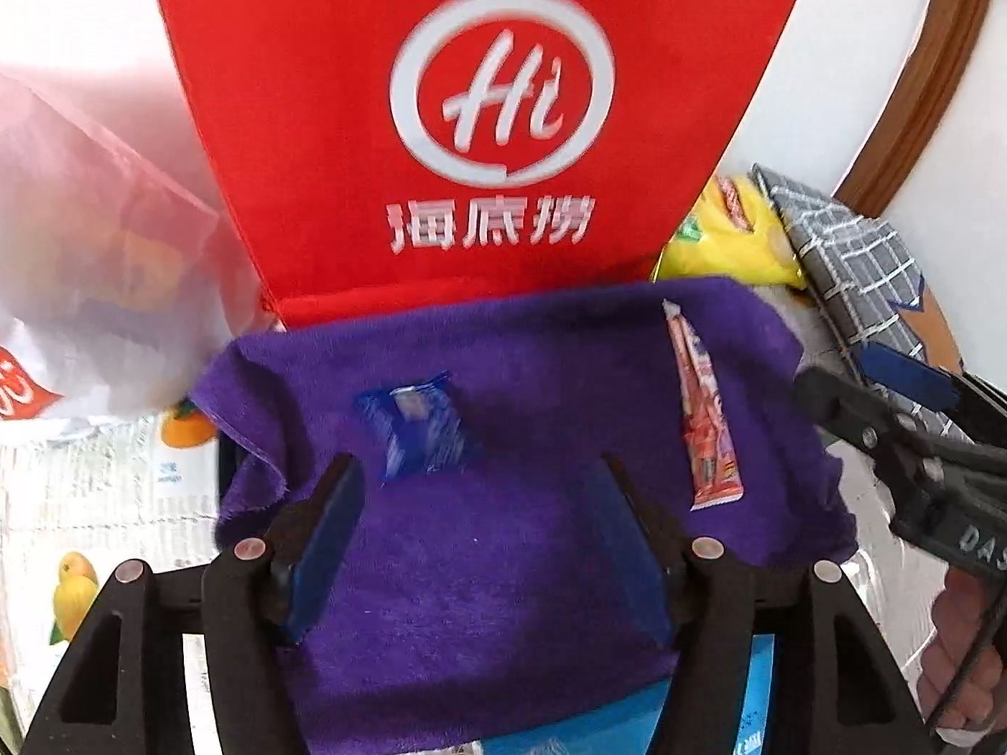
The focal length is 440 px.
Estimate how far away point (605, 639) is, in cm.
18.1
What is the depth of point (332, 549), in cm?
8.8
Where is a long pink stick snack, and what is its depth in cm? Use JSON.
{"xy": [702, 418], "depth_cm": 22.8}
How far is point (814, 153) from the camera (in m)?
0.371
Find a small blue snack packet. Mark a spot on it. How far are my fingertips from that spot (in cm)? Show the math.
Where the fingertips would meet: pixel (477, 463), depth ≈ 13.1 cm
Small blue snack packet: pixel (415, 418), depth ≈ 21.7 cm
Ahead = object depth - fingertip depth = 21.7 - 13.1 = 8.6 cm
Right of the fingertips ≈ -3.1 cm
Down from the fingertips ≈ 0.0 cm
Straight-line distance = √(ahead² + right² + down²) = √(8.6² + (-3.1)² + 0.0²) = 9.1 cm
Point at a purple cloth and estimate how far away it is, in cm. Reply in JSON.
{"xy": [479, 613], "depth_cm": 18.6}
